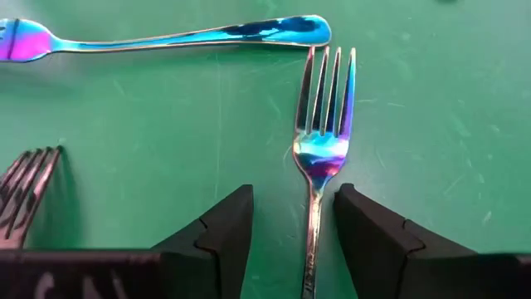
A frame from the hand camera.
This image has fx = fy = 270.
Query: From the camera's view, to sweep the dark fork at (25,179) away from the gripper, do you sweep to the right? Format: JSON
Result: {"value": "no"}
Query: With pixel columns counted from the left edge, is the dark fork at (25,179)'s column minus the centre column positive or negative? Format: JSON
Result: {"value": "negative"}
